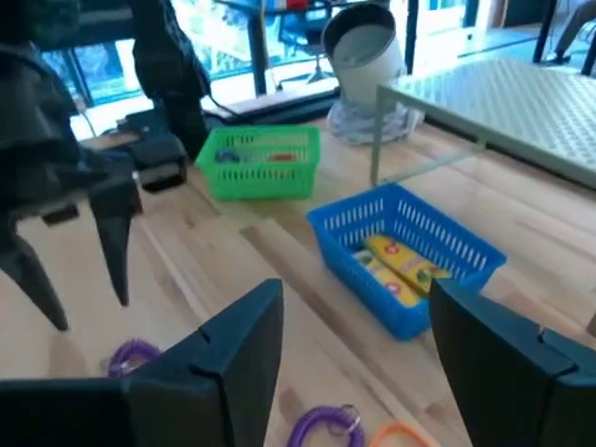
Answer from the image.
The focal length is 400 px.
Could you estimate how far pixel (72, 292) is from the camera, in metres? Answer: 0.407 metres or so.
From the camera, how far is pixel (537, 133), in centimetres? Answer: Around 33.2 centimetres.
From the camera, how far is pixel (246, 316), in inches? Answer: 3.2 inches from the camera.
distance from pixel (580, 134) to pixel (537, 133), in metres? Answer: My estimate is 0.036 metres.
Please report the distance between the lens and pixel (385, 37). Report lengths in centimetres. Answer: Depth: 56.8 centimetres.
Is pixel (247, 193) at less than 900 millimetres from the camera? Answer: Yep
